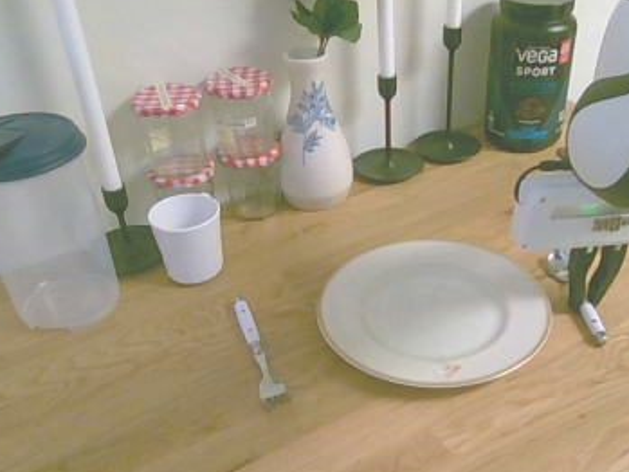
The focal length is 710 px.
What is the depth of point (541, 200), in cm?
69.2
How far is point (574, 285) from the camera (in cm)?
77.9
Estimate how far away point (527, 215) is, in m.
0.70
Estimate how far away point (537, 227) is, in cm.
71.3
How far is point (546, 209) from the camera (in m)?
0.70
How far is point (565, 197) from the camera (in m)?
0.69
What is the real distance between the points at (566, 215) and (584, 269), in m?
0.08
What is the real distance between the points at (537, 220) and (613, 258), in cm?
11.3
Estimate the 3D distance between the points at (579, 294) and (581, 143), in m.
0.28
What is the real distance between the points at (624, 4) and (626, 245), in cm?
25.6
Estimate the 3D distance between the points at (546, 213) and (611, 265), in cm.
11.7
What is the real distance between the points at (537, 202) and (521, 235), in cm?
4.0
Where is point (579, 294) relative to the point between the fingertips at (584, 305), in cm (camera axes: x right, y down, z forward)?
-1.4, -1.3, -2.6
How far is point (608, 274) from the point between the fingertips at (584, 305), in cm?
5.5
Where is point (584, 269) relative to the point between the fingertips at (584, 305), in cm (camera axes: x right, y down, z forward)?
-1.5, -4.0, -4.9
